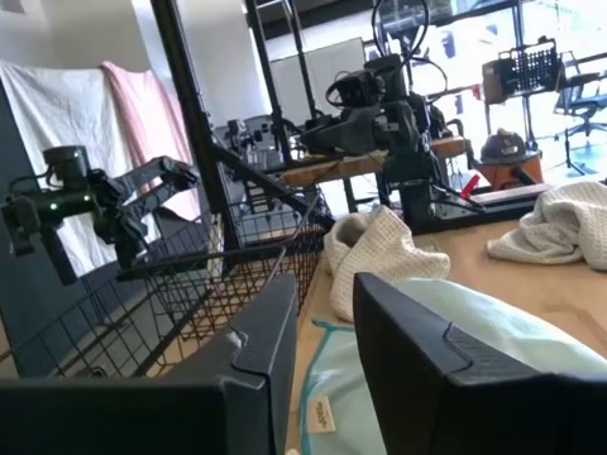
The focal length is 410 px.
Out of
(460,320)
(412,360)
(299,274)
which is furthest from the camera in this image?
(299,274)

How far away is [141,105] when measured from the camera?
3425 mm

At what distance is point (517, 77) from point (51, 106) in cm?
385.7

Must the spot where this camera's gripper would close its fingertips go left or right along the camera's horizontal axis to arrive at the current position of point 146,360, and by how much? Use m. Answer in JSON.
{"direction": "left", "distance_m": 0.211}

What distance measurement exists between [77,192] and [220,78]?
321.4cm

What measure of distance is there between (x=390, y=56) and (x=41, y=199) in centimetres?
65.4

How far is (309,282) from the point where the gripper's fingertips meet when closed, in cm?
54.0

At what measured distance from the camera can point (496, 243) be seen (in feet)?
1.918

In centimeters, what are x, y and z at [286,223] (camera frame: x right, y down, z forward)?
(-3.9, -1.0, 92.6)

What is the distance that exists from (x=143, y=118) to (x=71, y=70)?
2.392 feet

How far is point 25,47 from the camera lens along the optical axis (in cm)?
301.4

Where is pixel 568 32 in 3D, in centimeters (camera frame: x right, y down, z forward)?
(235.0, -173.3, 365.0)

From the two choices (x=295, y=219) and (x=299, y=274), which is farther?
(x=295, y=219)

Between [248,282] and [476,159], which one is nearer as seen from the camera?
[248,282]

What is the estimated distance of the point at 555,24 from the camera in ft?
11.987

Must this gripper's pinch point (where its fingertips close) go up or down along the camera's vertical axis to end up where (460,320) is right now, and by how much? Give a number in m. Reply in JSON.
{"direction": "down", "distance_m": 0.056}

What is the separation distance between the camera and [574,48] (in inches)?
144.31

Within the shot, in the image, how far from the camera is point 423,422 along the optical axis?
6.7 centimetres

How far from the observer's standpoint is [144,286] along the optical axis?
2.789 ft

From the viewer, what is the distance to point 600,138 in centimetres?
371.6

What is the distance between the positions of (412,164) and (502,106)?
144.42 inches

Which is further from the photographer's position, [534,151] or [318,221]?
[534,151]

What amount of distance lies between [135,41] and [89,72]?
466 mm

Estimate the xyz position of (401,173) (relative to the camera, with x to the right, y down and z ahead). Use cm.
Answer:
(16.8, -9.2, 71.1)

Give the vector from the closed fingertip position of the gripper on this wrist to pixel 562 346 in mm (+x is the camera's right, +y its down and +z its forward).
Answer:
(179, 69, 191)

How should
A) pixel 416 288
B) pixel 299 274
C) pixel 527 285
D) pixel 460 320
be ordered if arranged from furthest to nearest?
pixel 299 274, pixel 527 285, pixel 416 288, pixel 460 320

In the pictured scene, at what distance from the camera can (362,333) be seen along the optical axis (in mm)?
98
